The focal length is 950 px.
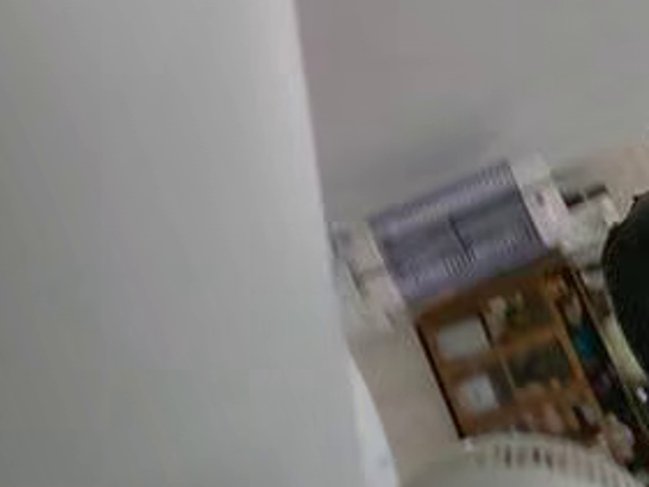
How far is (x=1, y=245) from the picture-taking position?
5.4 cm

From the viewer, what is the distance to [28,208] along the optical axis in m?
0.054

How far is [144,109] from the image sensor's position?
5.5 centimetres

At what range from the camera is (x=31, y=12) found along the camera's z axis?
0.052 metres

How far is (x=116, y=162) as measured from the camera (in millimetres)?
55

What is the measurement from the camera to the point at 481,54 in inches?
34.22

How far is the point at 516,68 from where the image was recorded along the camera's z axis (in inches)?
35.10

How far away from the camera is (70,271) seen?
56 millimetres

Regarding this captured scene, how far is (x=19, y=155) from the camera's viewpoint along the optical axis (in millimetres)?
53
